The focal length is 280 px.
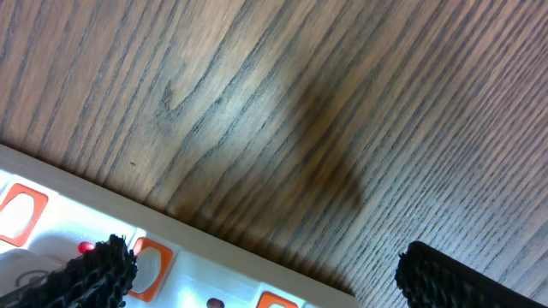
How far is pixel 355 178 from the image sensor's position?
118 millimetres

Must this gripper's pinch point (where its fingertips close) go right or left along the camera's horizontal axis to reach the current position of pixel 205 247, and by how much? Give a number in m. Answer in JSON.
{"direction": "left", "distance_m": 0.028}

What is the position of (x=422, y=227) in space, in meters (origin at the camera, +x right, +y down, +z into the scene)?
(0.066, 0.033, 0.120)

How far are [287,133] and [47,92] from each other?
0.107 metres

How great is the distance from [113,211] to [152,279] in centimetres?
3.2

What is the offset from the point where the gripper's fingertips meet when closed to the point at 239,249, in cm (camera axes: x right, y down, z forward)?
(-1.4, 0.8, 2.9)

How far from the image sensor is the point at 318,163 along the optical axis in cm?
11.8

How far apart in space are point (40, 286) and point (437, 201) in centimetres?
13.5

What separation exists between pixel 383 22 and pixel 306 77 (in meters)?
0.036

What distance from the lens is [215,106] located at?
0.117 m

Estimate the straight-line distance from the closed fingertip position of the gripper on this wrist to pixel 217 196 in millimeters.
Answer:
41

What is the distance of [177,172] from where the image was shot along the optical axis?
0.404 ft

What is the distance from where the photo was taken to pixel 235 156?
120 mm

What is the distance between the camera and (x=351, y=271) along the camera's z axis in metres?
0.126

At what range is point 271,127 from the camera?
4.60 inches

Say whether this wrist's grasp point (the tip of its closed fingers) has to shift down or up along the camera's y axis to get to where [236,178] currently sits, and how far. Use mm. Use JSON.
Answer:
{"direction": "up", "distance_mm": 24}

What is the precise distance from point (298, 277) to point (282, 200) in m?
0.034

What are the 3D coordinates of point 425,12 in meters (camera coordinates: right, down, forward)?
(0.059, -0.054, 0.105)

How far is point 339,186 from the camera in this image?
0.391ft

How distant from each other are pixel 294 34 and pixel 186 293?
4.33 inches

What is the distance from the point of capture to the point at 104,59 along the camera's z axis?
0.117 meters

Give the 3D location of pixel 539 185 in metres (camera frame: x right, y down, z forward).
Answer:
(0.110, 0.013, 0.114)
